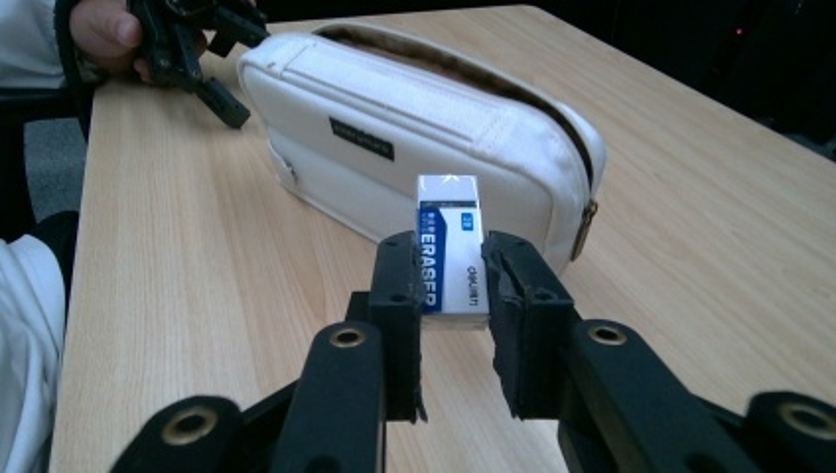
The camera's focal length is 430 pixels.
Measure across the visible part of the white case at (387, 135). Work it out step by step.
True size: about 20.7 cm
Edge pixels: (238, 74), (590, 218)
Size in pixels = sqrt((590 - 238)^2 + (218 - 74)^2) = 380 px
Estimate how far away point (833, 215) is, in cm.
33.4
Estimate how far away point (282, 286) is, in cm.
24.6
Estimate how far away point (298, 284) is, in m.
0.247
